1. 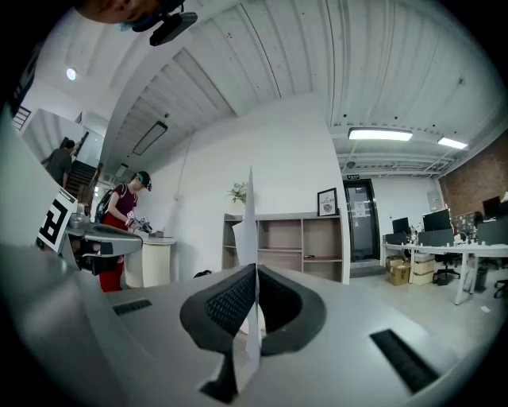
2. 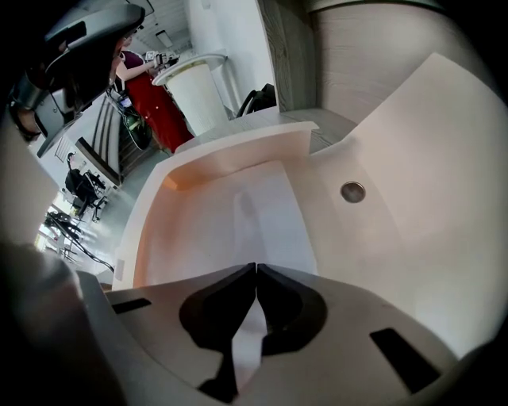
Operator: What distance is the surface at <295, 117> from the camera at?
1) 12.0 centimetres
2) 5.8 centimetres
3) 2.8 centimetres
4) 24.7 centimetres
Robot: 4) 24.7 centimetres
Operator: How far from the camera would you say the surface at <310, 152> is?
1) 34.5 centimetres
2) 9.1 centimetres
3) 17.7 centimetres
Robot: 3) 17.7 centimetres
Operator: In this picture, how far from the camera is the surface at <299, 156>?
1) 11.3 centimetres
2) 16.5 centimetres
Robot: 2) 16.5 centimetres
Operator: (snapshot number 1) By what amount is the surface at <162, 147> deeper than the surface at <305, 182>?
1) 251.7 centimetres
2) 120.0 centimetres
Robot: 2) 120.0 centimetres
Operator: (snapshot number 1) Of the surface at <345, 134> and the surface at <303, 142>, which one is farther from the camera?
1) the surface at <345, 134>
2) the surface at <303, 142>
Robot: 1) the surface at <345, 134>
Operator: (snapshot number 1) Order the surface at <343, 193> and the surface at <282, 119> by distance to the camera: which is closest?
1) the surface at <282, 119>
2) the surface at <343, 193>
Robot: 2) the surface at <343, 193>
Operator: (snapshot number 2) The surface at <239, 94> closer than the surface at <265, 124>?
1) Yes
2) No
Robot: 2) No
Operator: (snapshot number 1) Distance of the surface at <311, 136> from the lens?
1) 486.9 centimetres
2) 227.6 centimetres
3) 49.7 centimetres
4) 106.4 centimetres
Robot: 4) 106.4 centimetres
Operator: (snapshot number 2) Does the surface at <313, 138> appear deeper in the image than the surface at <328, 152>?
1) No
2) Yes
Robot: 2) Yes
